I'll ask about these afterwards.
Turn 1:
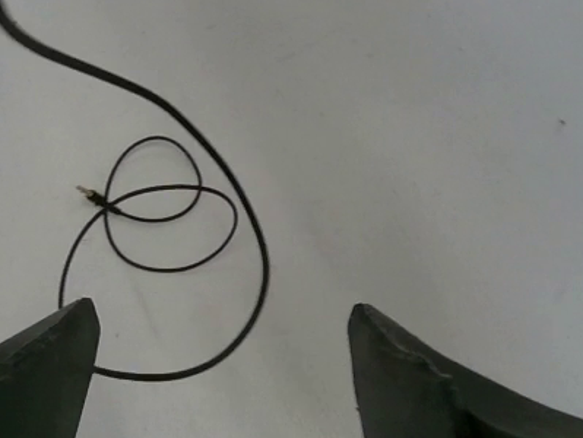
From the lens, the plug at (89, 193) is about 36.2 cm away.
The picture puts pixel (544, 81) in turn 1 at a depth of 42.8 cm.
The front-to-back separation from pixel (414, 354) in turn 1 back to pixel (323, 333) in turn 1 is 23.2 cm.
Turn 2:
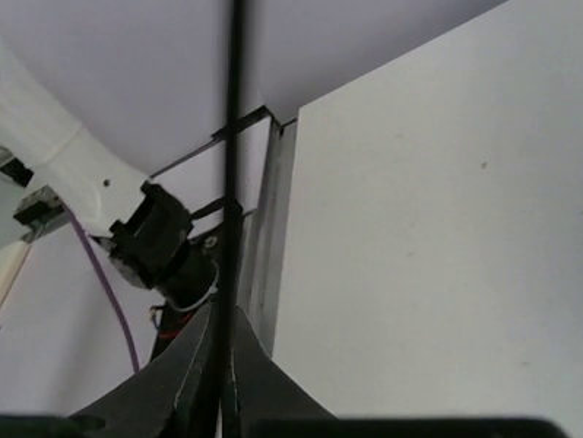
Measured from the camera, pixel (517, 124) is 52.7 cm away.
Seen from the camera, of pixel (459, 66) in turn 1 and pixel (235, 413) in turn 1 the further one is pixel (459, 66) in turn 1.
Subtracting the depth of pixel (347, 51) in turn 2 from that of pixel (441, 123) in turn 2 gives -17.0 cm.
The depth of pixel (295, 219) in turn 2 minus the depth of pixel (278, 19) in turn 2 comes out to -11.2 cm.
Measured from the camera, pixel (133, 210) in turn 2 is 51.3 cm away.
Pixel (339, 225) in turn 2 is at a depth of 57.2 cm.
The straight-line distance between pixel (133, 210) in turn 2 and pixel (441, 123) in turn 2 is 31.5 cm.
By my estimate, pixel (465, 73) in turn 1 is 42.8 cm from the camera.
